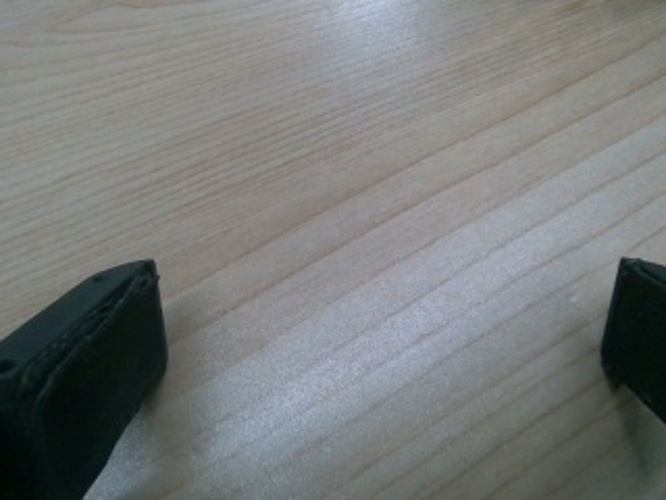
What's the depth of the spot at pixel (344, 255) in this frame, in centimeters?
Approx. 11.3 centimeters.
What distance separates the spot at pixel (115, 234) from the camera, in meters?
Approx. 0.115 meters.
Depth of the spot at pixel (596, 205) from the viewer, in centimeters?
Approx. 11.9 centimeters.
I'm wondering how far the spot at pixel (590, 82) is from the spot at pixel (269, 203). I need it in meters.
Approx. 0.105 meters.
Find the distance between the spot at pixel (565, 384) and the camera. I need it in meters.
Approx. 0.101 meters.
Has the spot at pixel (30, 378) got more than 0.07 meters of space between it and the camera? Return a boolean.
False
